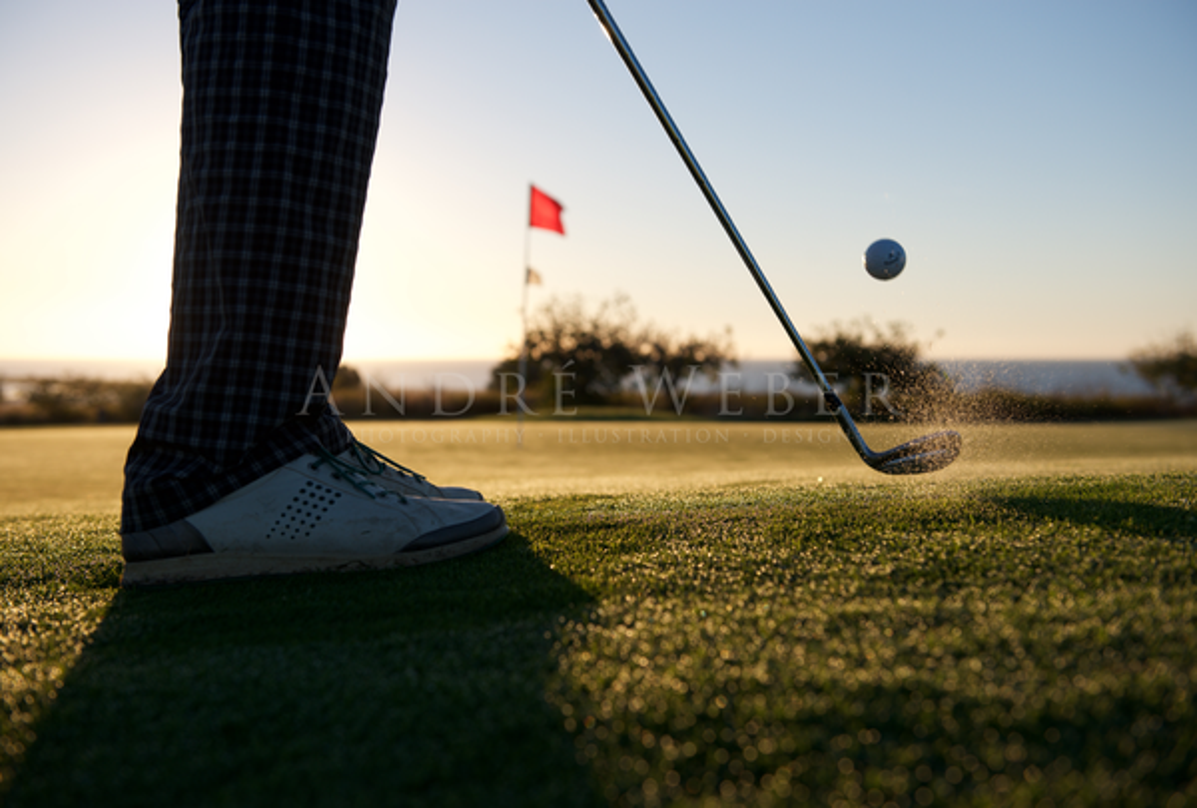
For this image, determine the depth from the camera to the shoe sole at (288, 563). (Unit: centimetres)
~61.3 centimetres
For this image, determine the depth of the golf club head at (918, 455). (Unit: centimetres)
~85.5 centimetres
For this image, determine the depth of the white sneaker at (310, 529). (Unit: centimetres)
~61.5 centimetres
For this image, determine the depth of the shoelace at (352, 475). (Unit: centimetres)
~65.5 centimetres
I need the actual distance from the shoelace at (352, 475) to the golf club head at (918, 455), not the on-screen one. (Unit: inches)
~22.7 inches
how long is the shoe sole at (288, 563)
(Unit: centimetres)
~29.2 centimetres
